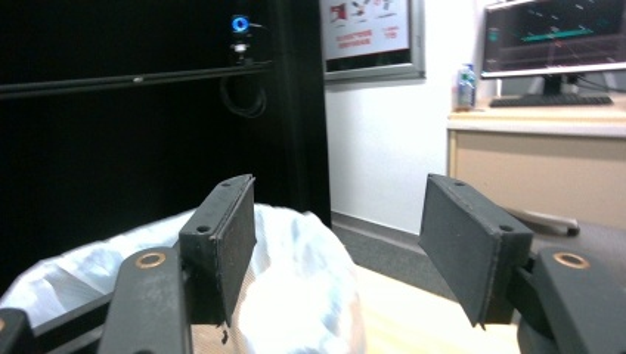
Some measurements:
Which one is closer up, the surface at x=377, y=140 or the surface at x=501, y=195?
For the surface at x=377, y=140 versus the surface at x=501, y=195, closer to the camera is the surface at x=501, y=195.
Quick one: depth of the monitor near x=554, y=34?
From the viewpoint of this photo, the monitor near x=554, y=34 is 1.43 m away.
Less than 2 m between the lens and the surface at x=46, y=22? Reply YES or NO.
YES
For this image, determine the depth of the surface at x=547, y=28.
Along the camera's viewing axis, the surface at x=547, y=28 is 1.44 m out.
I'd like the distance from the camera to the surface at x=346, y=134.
From the viewpoint of this photo, the surface at x=346, y=134 is 1.89 m away.
